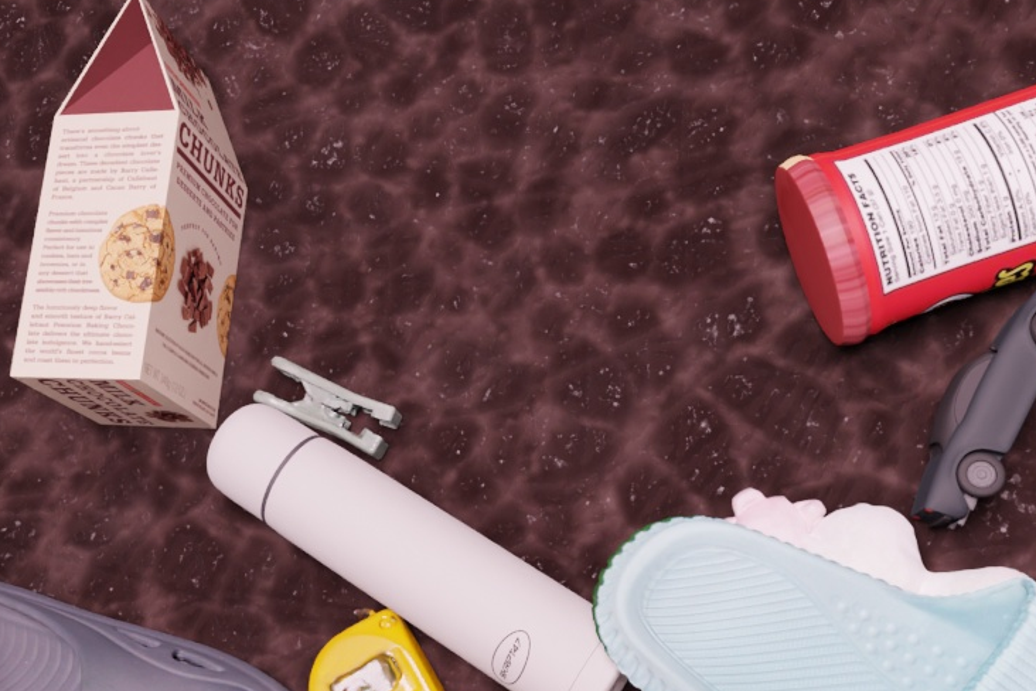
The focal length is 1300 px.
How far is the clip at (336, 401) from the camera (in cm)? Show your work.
Edges: (271, 362), (400, 424)
Physical span ≈ 7.3 cm
Apparent span = √((400 − 271)² + (424 − 362)²) = 143 px
Depth = focal length × physical span ÷ apparent span = 1300 × 7.3 ÷ 143 = 66.4 cm
